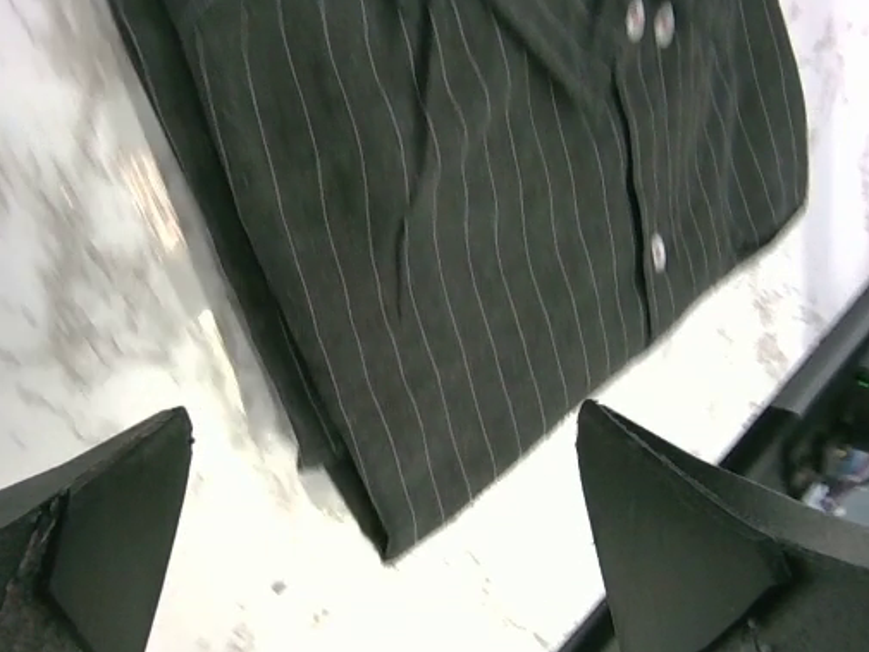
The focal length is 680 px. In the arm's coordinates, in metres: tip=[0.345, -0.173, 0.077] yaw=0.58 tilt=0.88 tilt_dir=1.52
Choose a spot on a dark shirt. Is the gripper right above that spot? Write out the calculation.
Dark shirt: at (503, 143)
Where the gripper would land: (275, 374)
Gap right in the picture ≈ 0.066 m
Gap up in the picture ≈ 0.064 m
Picture right, in the arm's axes = (cos(yaw), sin(yaw)) = (cos(0.58), sin(0.58)) = (0.836, 0.548)
Picture up, in the arm's axes = (-sin(yaw), cos(yaw)) = (-0.548, 0.836)
Move = gap right * picture right + gap up * picture up = 0.066 * (0.836, 0.548) + 0.064 * (-0.548, 0.836) = (0.020, 0.090) m
New position = tip + move = (0.345, -0.173) + (0.020, 0.090) = (0.365, -0.083) m
Distance to move = sqrt(0.020^2 + 0.090^2) = 0.092 m
Lined up (within 0.02 m)? 0.092 >= 0.02, so no
